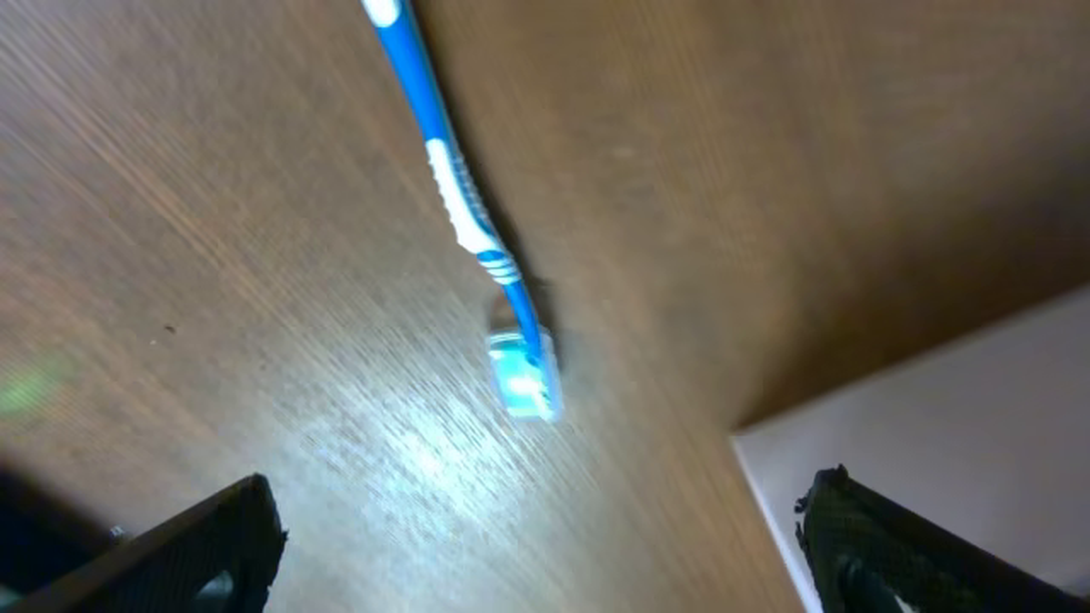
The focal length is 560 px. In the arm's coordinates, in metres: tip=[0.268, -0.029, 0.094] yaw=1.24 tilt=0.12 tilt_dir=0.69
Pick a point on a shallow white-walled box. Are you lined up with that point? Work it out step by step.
Shallow white-walled box: at (956, 433)
Spot straight below the gripper: (512, 251)
Gap right in the image ≈ 0.156 m
Gap up in the image ≈ -0.058 m
Image right, in the arm's axes = (cos(yaw), sin(yaw)) = (cos(1.24), sin(1.24)) = (0.325, 0.946)
Image up, in the arm's axes = (-sin(yaw), cos(yaw)) = (-0.946, 0.325)
Move = gap right × image right + gap up × image up = 0.156 × (0.325, 0.946) + (-0.058) × (-0.946, 0.325) = (0.106, 0.129) m
Goal = tip + move = (0.268, -0.029) + (0.106, 0.129) = (0.374, 0.100) m
Distance to move = √(0.106² + 0.129²) = 0.167 m
Lined up (within 0.02 m)? 0.167 ≥ 0.02, so no
